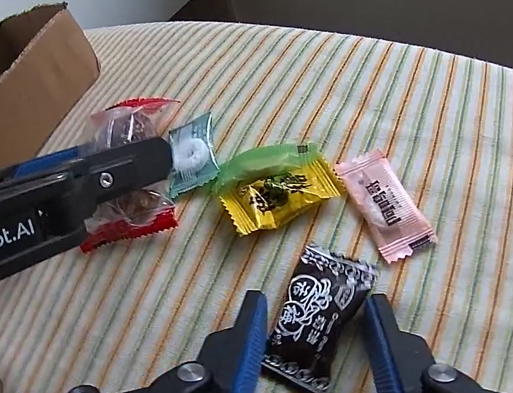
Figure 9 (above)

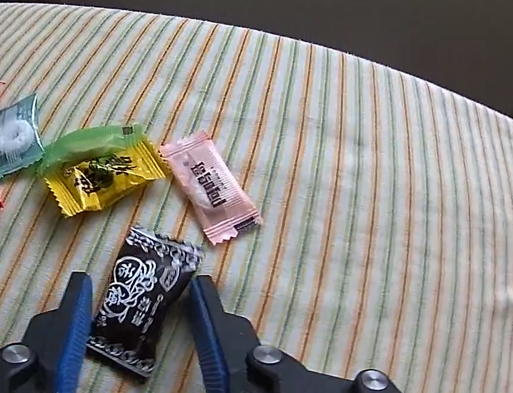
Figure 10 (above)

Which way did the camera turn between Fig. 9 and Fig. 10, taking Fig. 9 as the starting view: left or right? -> right
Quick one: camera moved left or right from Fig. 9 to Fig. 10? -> right
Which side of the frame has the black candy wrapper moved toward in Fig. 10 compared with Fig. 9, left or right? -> left
